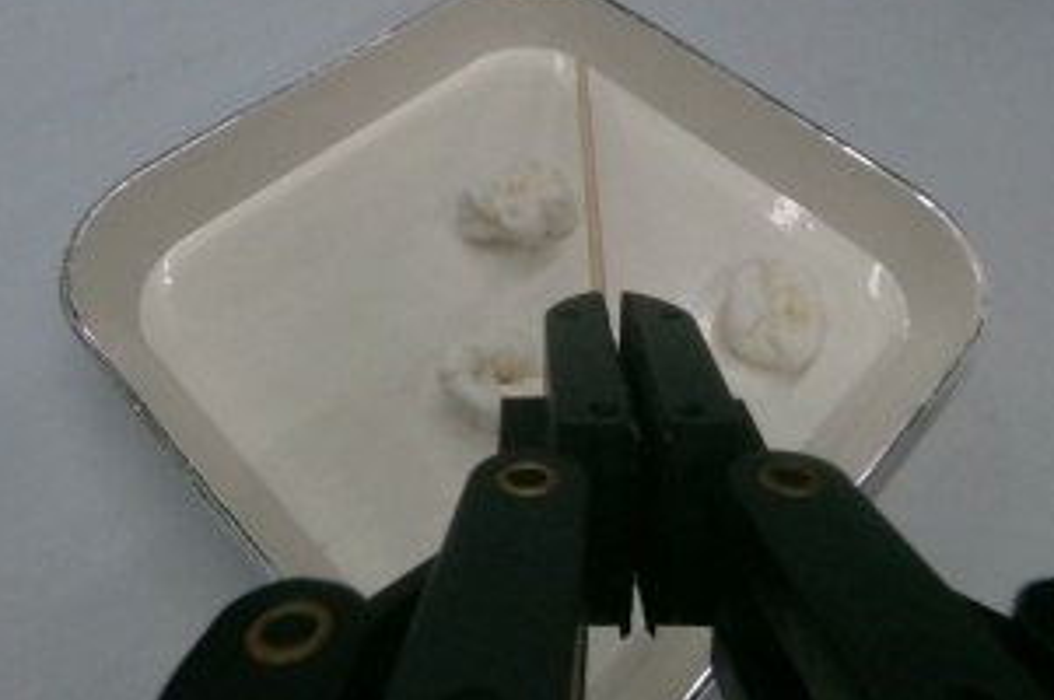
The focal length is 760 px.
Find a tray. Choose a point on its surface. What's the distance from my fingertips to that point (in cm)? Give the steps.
Where the fingertips would meet: at (597, 365), depth ≈ 11.4 cm
Tray: at (278, 281), depth ≈ 17.0 cm
Ahead = object depth - fingertip depth = 17.0 - 11.4 = 5.6 cm
Right of the fingertips ≈ -6.6 cm
Down from the fingertips ≈ -1.5 cm
Total distance = √(ahead² + right² + down²) = √(5.6² + (-6.6)² + (-1.5)²) = 8.8 cm
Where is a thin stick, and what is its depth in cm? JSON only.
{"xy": [579, 68], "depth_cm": 21.1}
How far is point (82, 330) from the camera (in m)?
0.141
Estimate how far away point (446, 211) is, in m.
0.182
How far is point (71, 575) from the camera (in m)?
0.136
